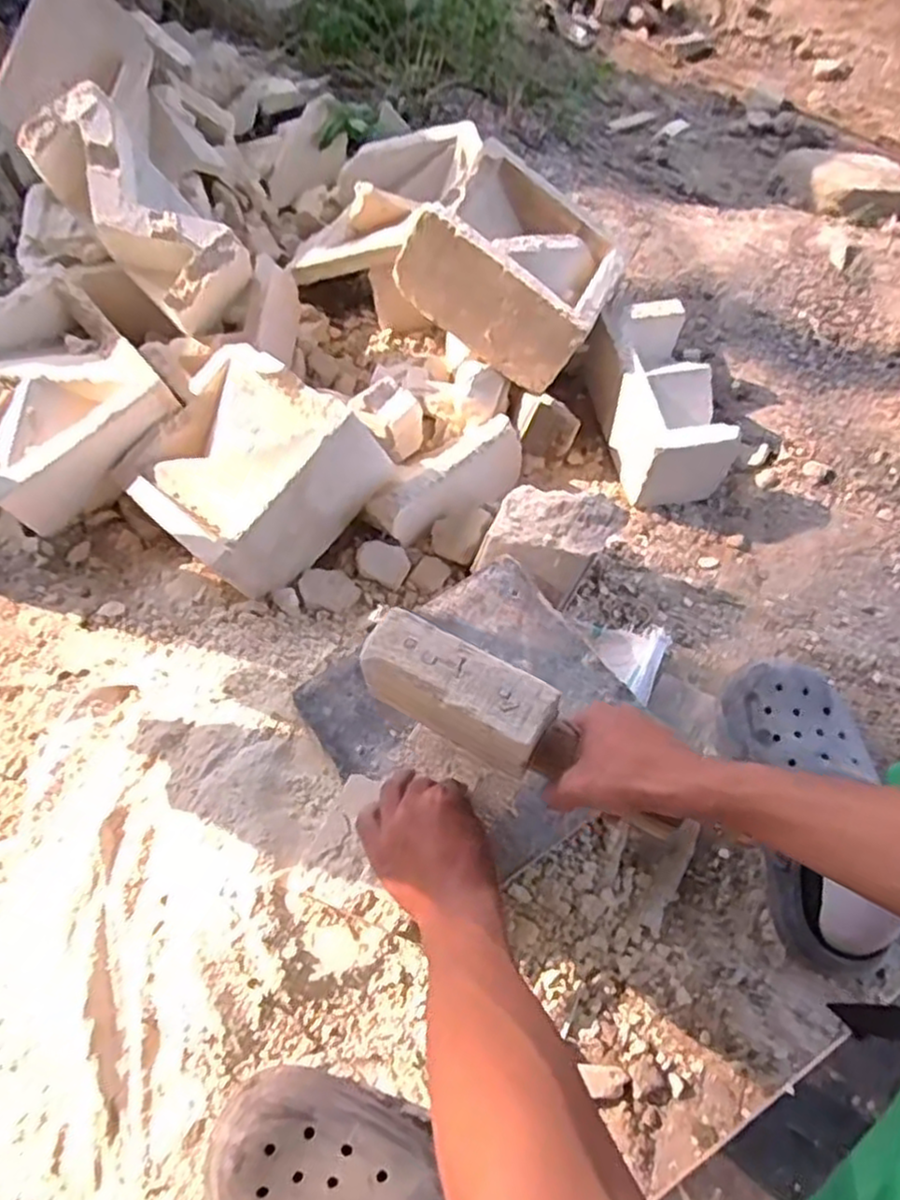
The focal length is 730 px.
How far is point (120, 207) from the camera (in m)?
0.70
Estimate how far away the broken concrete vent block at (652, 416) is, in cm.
81.4
